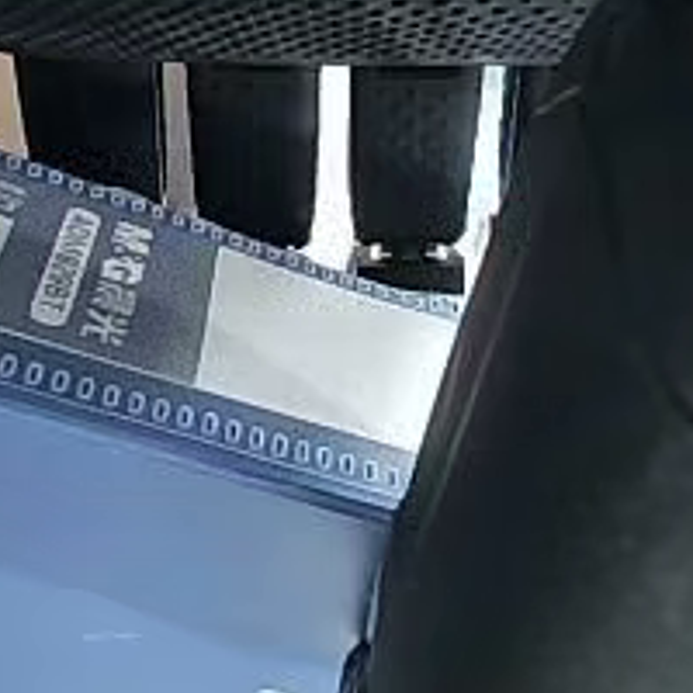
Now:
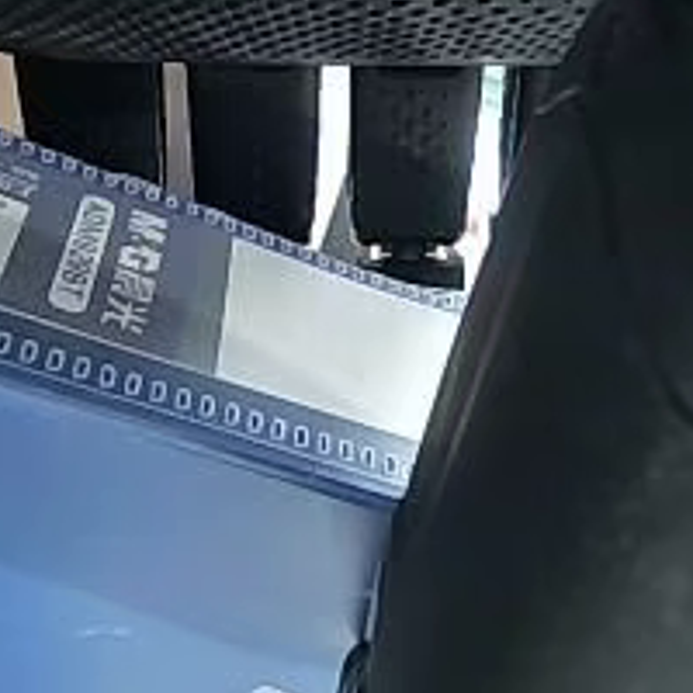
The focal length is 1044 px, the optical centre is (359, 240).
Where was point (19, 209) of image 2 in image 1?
moved
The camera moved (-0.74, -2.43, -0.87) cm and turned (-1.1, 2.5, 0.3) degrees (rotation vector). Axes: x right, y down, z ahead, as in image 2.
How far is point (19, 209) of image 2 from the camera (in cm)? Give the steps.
Same point in image 1: it moved, so can't triangulate
Estimated depth ≈ 11.4 cm
